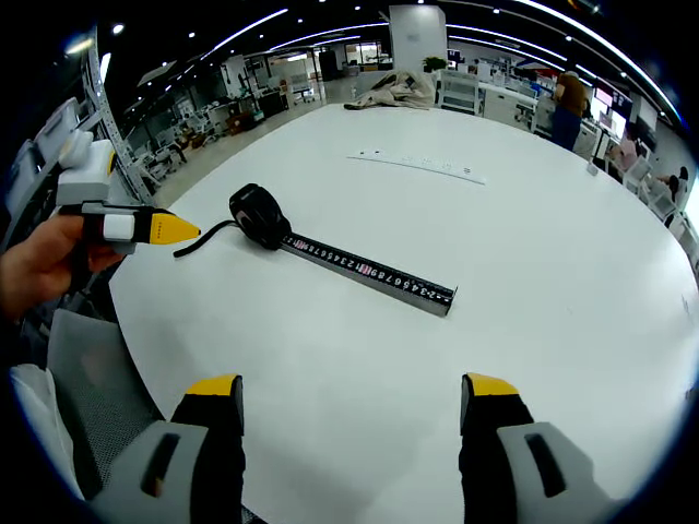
Q: From the camera, how far is pixel (312, 140), in centimeters?
A: around 58.5 centimetres
Q: Tell me whether pixel (187, 164) is closer to the camera than pixel (471, 281). (Y/N)
A: N
Q: How far from the camera would you say pixel (394, 109) is, in centimeters?
A: around 75.0 centimetres
Q: How much deeper does pixel (309, 255) sit in the image than pixel (306, 347), in centimeters?
A: around 6.9 centimetres
Q: quick q: pixel (453, 254) under 50 centimetres from the cam? (Y/N)
A: Y
Q: In three-dimensional space, how far apart are pixel (306, 347) and pixel (309, 255), in centimeters?
A: around 11.9 centimetres
Q: How far is pixel (187, 164) away from pixel (471, 281), in centimeters?
A: around 484.0 centimetres
